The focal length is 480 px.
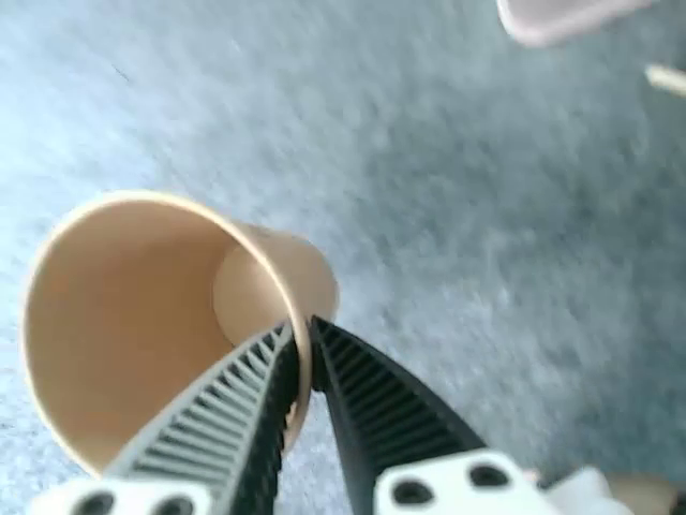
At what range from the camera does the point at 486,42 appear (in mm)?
243

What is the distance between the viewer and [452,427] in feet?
0.283

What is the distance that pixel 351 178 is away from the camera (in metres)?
0.266

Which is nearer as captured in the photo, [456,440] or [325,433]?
[456,440]

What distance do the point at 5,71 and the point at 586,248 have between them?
0.449 meters

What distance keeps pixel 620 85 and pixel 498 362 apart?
137mm

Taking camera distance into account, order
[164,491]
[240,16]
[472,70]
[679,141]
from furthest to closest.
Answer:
[240,16]
[472,70]
[679,141]
[164,491]

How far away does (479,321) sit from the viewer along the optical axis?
23.3 cm

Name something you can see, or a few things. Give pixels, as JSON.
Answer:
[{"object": "tan paper cup", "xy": [150, 322]}]

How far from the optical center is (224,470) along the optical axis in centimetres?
8.1

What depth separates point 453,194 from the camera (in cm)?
24.3

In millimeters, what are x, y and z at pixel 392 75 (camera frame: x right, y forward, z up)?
(27, 261, 99)

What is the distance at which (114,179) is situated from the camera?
33.6cm

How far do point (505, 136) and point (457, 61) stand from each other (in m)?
0.048

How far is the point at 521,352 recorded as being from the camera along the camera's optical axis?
0.225 metres

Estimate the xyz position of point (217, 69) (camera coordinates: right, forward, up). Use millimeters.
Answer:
(-80, 308, 121)

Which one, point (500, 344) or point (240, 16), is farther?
point (240, 16)

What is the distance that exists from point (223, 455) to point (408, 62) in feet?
0.752
